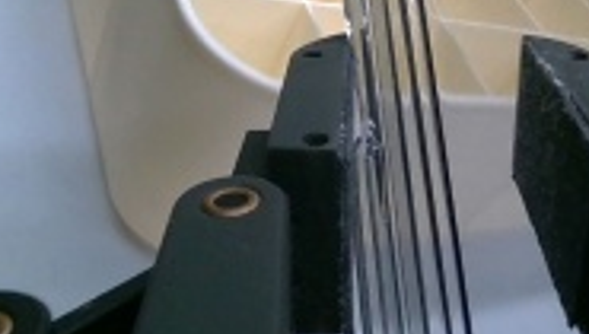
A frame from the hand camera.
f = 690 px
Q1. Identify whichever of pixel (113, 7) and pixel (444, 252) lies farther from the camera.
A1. Pixel (113, 7)

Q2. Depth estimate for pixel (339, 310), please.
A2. Approx. 8.5 cm

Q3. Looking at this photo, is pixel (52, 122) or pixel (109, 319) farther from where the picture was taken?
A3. Pixel (52, 122)

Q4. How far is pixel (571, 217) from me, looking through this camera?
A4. Approx. 8.3 cm

